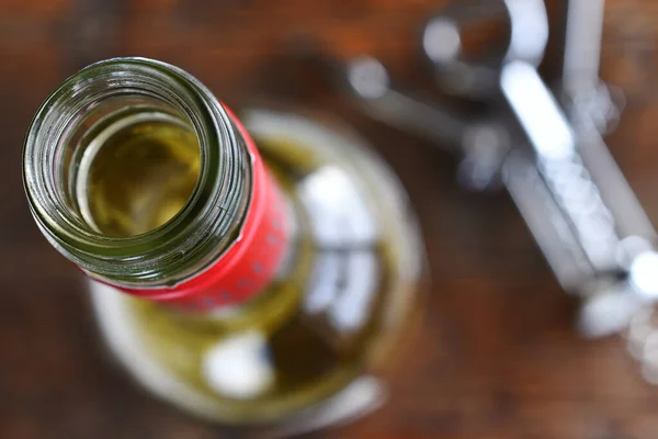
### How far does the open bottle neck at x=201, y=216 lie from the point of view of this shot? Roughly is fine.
It's about 15cm away.

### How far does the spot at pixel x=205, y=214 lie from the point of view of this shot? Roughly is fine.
It's about 15cm away.

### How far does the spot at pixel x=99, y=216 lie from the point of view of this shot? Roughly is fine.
It's about 16cm away.

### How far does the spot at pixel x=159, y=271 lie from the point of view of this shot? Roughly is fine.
It's about 15cm away.

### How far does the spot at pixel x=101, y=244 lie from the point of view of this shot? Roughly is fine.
It's about 15cm away.

